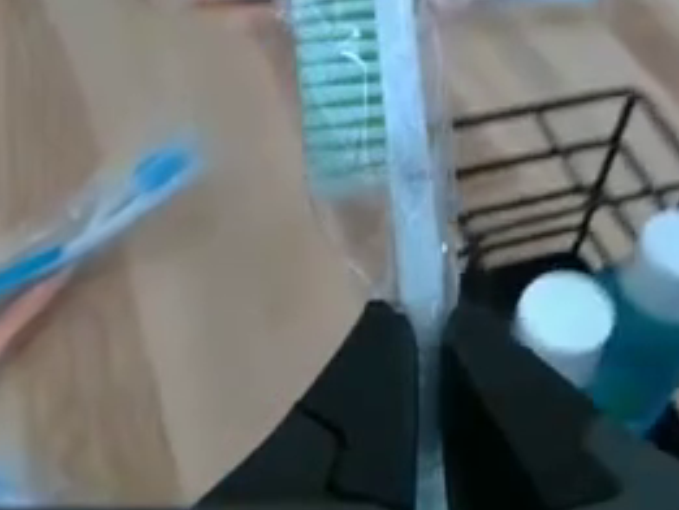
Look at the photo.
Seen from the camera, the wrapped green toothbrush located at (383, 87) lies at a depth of 12.1 centimeters.
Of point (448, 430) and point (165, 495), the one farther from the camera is point (165, 495).
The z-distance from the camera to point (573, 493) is 6.2 centimeters.
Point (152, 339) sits 31.7 centimeters from the camera.
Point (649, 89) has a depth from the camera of 40.7 centimeters.
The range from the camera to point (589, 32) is 43.3 centimeters.
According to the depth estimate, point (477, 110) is 39.6 centimeters from the camera.
